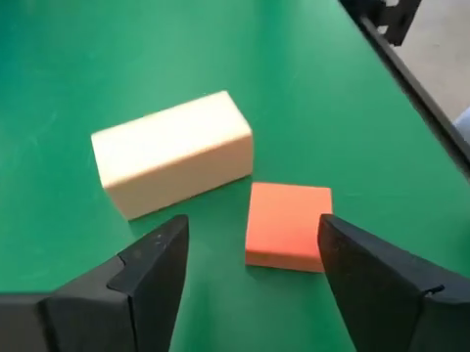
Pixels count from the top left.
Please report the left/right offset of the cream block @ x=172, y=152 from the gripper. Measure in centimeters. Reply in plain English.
In the left-right direction, the cream block @ x=172, y=152 is displaced from the claw by 3.0 centimeters left.
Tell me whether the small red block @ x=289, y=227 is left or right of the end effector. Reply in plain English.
Compared with the jaws, the small red block @ x=289, y=227 is off to the right.
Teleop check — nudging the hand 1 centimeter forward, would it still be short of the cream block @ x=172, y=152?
yes
